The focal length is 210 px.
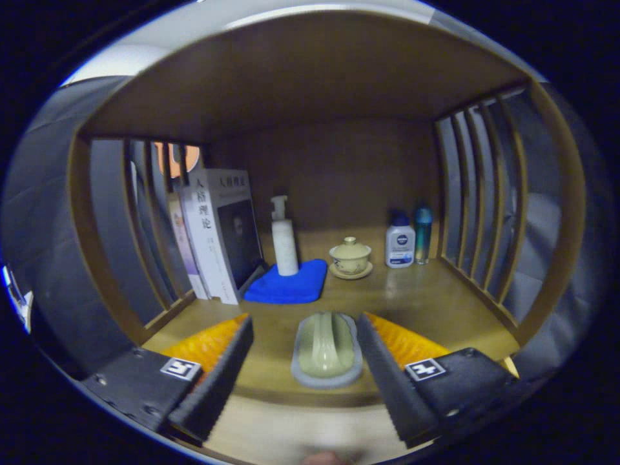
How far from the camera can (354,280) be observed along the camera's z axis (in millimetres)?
395

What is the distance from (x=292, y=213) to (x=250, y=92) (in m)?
0.302

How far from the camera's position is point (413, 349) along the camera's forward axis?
0.272 feet

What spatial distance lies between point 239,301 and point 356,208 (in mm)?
317

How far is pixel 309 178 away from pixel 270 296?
0.915 ft

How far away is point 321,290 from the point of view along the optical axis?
1.171 feet

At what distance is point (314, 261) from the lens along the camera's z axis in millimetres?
467

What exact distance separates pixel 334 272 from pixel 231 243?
0.210 meters

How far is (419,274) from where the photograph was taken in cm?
37.3

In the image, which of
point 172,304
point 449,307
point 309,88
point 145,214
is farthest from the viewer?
point 145,214

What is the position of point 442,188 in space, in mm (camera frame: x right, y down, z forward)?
(278, -108, 363)

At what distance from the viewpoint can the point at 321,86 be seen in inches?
8.31

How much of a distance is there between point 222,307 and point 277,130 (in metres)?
0.424

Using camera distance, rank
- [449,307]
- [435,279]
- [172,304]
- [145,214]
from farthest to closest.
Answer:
[145,214] > [435,279] > [172,304] > [449,307]

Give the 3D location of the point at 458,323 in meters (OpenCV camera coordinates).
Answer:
(0.205, 0.143, 0.203)

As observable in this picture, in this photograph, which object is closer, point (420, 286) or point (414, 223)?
point (420, 286)

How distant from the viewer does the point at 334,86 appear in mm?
211

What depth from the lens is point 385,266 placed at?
17.25 inches

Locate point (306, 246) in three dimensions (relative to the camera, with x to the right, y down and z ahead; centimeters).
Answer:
(-0.8, 3.6, 47.1)

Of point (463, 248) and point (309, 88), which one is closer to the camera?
point (309, 88)

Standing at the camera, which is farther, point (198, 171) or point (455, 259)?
point (455, 259)

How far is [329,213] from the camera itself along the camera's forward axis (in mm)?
443

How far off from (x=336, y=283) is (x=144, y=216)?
3.056ft
